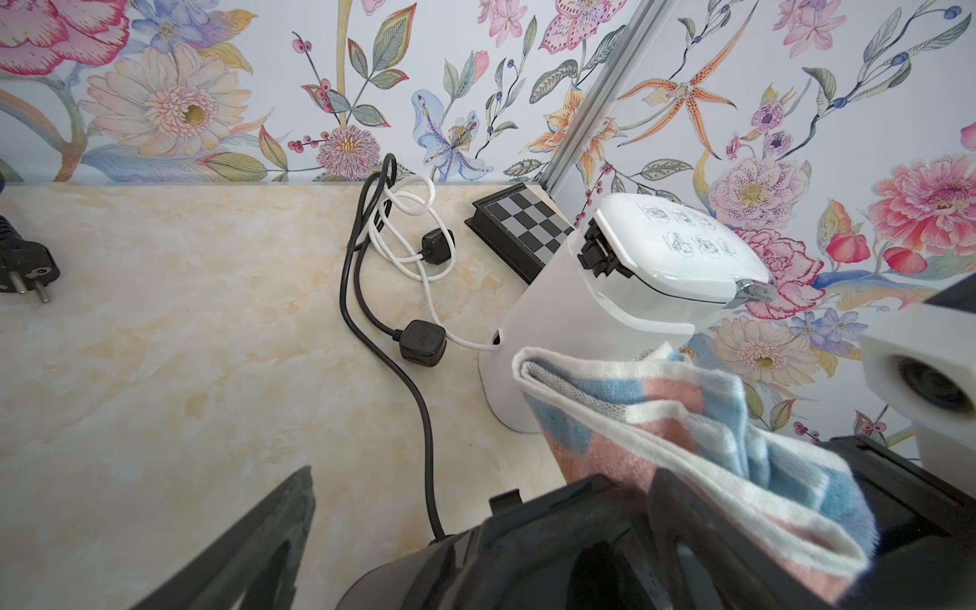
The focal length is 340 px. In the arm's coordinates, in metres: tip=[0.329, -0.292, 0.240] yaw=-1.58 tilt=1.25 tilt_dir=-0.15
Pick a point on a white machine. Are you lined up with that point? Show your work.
White machine: pixel (645, 276)
Where the gripper would land if lowered vertically: (358, 581)
Gap right in the picture ≈ 0.125 m
Gap up in the picture ≈ 0.141 m
Picture right, in the arm's axes = (cos(yaw), sin(yaw)) = (cos(-1.58), sin(-1.58)) = (-0.009, -1.000)
Picture up, in the arm's axes = (-sin(yaw), cos(yaw)) = (1.000, -0.009)
Move = gap right × picture right + gap up × picture up = 0.125 × (-0.009, -1.000) + 0.141 × (1.000, -0.009) = (0.140, -0.126) m
Goal = tip + move = (0.329, -0.292) + (0.140, -0.126) = (0.469, -0.418) m
Length of the move = √(0.140² + (-0.126)²) = 0.188 m
Lined up (within 0.02 m)? 0.188 ≥ 0.02, so no
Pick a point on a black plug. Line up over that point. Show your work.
Black plug: pixel (422, 339)
Where the gripper would land if lowered vertically: (358, 581)
Gap right in the picture ≈ 0.014 m
Gap up in the picture ≈ 0.181 m
Picture right, in the arm's axes = (cos(yaw), sin(yaw)) = (cos(-1.58), sin(-1.58)) = (-0.009, -1.000)
Picture up, in the arm's axes = (-sin(yaw), cos(yaw)) = (1.000, -0.009)
Move = gap right × picture right + gap up × picture up = 0.014 × (-0.009, -1.000) + 0.181 × (1.000, -0.009) = (0.181, -0.016) m
Goal = tip + move = (0.329, -0.292) + (0.181, -0.016) = (0.510, -0.308) m
Length of the move = √(0.181² + (-0.016)²) = 0.182 m
Lined up before the move (within 0.02 m)? 0.182 ≥ 0.02, so no
